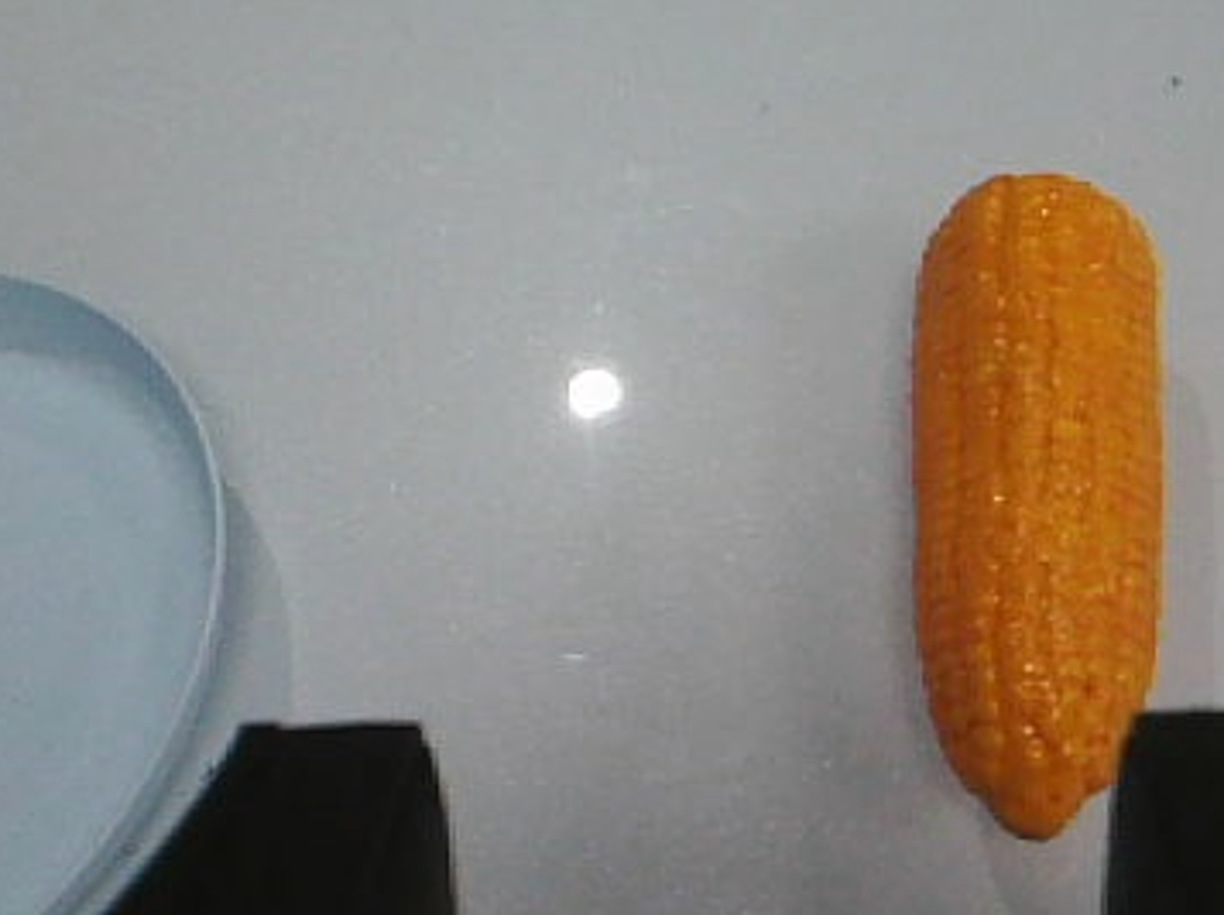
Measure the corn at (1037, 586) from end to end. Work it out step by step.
Physical size: about 13.0 cm
Endpoints: (1037, 176), (1037, 837)
Size in pixels = 837 - 176 = 661 px
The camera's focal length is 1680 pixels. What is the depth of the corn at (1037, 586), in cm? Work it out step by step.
Distance from the camera = focal length * physical size / size in pixels = 1680 * 13.0 / 661 = 33.0 cm
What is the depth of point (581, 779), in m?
0.338
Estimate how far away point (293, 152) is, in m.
0.433
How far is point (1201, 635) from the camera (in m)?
0.336
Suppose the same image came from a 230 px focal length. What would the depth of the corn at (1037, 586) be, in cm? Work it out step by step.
Distance from the camera = focal length * physical size / size in pixels = 230 * 13.0 / 661 = 4.5 cm
